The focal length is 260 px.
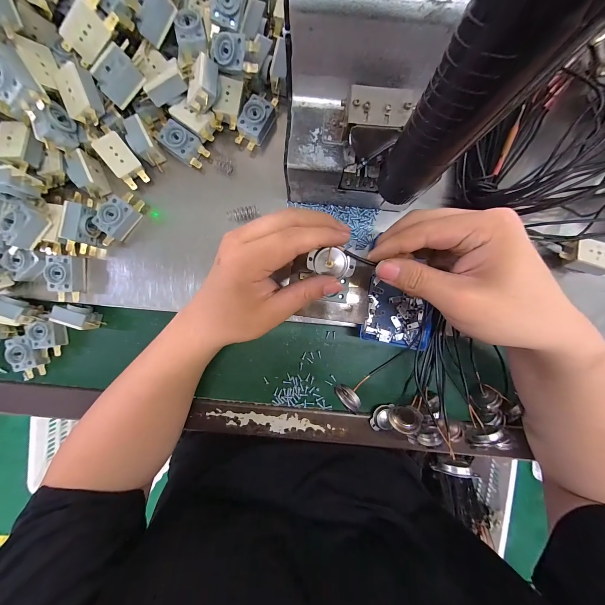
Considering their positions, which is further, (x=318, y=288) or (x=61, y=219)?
(x=61, y=219)

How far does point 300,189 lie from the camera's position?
0.240 m

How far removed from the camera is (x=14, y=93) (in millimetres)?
213

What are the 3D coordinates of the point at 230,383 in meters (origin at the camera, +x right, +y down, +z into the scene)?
(-0.086, 0.097, 0.306)

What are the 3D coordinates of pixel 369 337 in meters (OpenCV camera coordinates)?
(0.072, 0.038, 0.276)

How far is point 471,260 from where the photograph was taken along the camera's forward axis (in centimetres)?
16.2

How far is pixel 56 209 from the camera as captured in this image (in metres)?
0.255

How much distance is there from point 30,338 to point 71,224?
0.468ft

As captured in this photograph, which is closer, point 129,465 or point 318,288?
point 318,288

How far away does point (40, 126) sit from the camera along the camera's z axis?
0.228m

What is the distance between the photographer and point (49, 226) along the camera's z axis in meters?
0.251

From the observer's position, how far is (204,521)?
0.845 feet

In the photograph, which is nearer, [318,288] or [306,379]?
[318,288]

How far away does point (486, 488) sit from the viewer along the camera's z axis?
0.863m

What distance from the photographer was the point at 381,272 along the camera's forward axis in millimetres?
182

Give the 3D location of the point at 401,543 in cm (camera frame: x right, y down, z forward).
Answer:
(9.2, 22.5, 24.0)

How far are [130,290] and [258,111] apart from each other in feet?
0.758

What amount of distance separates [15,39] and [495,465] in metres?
1.312

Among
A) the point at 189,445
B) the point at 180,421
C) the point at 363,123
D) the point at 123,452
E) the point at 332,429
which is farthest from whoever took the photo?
the point at 189,445

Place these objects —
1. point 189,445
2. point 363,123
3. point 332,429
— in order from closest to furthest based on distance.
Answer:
point 363,123, point 332,429, point 189,445

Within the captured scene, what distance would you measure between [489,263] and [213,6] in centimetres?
32.5

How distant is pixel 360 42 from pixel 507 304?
0.594 ft

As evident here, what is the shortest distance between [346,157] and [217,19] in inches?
7.57
